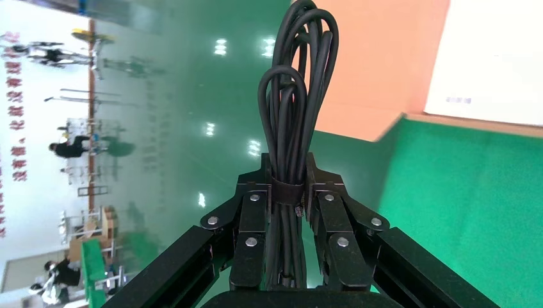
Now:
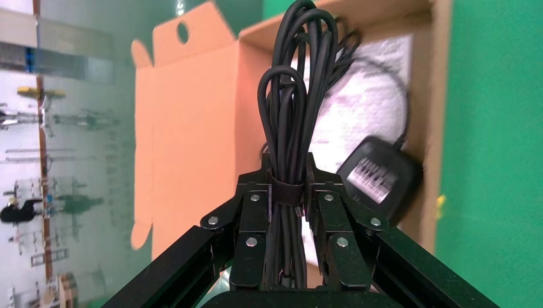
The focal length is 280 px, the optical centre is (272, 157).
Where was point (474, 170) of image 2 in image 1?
out of view
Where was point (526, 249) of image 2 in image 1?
out of view
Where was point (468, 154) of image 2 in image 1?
out of view
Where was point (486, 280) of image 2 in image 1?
out of view
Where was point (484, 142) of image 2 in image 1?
out of view
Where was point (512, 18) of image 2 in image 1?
out of view
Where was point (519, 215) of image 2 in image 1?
out of view
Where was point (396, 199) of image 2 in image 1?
out of view
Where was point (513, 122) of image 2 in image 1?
out of view
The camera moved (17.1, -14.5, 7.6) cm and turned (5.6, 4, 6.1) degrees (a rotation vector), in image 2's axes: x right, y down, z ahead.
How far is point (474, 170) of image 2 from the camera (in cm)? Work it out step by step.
Match in image 1: out of view, so can't triangulate
Estimated depth ≈ 18.9 cm
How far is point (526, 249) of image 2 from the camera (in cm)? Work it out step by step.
Match in image 1: out of view, so can't triangulate
Estimated depth ≈ 17.5 cm
